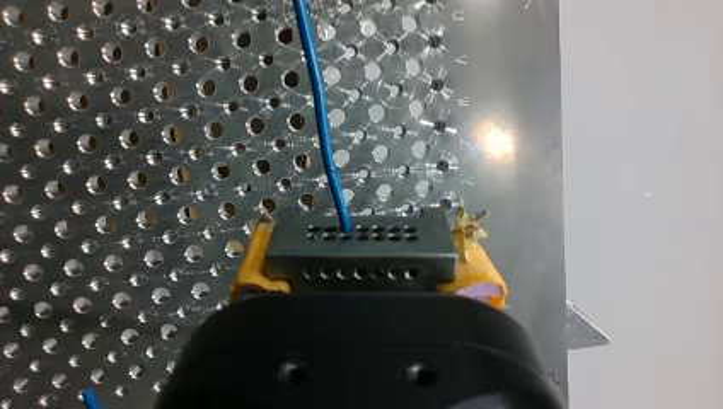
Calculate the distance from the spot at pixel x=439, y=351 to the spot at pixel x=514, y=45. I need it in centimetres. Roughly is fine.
23

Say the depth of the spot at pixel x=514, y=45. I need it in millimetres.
265

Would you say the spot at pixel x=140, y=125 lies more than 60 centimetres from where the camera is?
No

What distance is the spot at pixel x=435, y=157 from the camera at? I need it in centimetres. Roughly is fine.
27

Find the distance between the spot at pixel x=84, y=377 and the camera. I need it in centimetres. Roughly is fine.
28

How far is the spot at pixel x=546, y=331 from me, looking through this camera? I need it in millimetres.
295

